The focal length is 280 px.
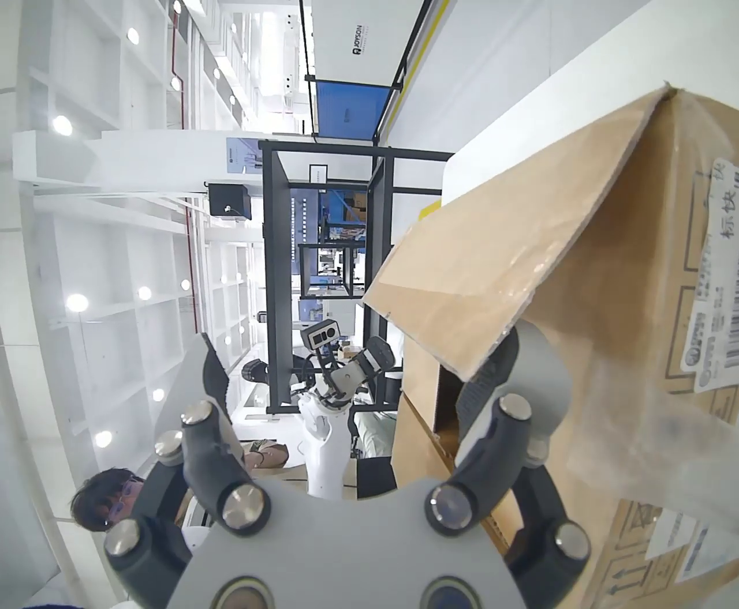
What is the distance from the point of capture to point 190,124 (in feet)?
13.590

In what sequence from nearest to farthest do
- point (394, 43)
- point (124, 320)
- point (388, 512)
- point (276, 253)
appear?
1. point (388, 512)
2. point (276, 253)
3. point (394, 43)
4. point (124, 320)

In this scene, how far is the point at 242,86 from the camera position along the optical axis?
446.2cm

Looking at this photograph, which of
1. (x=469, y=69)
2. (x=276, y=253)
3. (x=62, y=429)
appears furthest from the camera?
(x=62, y=429)

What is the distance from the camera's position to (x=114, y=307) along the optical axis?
12.312ft

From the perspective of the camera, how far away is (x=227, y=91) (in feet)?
15.214

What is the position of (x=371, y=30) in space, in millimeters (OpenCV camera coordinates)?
(104, -2414, 2179)

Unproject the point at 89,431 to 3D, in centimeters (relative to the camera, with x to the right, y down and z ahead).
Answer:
(-350.7, 156.5, 343.7)

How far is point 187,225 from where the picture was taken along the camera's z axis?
15.974 ft

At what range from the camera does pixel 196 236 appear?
488.5 centimetres

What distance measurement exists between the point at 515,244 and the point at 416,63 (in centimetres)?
330.5

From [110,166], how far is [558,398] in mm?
4609

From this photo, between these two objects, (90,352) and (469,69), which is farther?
(90,352)

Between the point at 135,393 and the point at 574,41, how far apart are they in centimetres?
576.4

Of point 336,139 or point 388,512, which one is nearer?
point 388,512

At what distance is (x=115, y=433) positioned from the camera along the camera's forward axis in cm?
384.5

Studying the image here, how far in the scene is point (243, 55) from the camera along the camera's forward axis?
14.055 ft

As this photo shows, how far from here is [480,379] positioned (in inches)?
3.51

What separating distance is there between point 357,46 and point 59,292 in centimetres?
411.8

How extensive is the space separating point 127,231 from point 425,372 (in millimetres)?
5149

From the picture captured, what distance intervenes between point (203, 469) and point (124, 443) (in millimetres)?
5560

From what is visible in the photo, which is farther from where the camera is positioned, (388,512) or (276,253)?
(276,253)

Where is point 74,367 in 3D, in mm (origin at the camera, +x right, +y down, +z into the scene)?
(-3502, 689, 3253)
